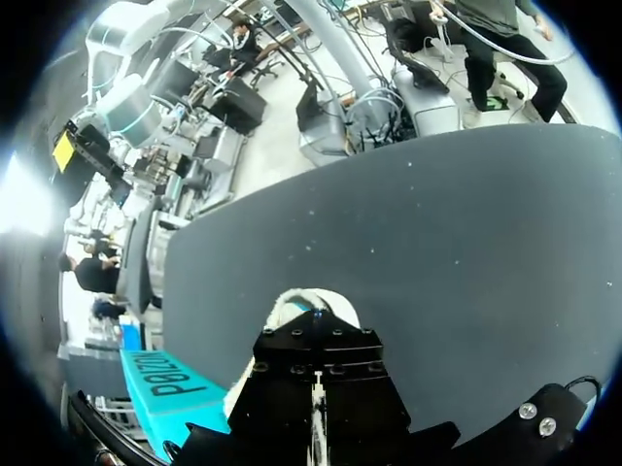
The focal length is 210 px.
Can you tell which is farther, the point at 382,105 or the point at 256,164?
the point at 256,164

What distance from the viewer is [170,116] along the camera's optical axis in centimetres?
156.7

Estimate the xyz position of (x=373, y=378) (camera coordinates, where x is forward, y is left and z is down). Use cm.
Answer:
(6.2, -2.1, 5.2)

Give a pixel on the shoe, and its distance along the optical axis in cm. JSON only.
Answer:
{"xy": [296, 304], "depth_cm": 16.4}

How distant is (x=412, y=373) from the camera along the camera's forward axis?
0.471 ft

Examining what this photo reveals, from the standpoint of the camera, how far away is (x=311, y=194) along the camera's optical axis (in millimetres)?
255

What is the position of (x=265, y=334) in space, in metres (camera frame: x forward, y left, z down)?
(0.083, 0.023, 0.043)

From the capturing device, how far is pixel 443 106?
0.603 m

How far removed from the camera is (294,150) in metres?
1.404

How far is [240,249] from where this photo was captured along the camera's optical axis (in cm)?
30.5

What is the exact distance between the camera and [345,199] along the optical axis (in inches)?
8.90

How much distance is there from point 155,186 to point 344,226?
3460mm

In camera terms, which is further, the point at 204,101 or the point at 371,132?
the point at 204,101

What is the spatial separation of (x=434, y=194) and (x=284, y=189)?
19.8 centimetres

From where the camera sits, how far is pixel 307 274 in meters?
0.228

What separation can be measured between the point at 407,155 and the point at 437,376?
0.740 ft

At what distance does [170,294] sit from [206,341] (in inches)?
9.45

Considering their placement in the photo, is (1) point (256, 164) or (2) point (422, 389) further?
(1) point (256, 164)
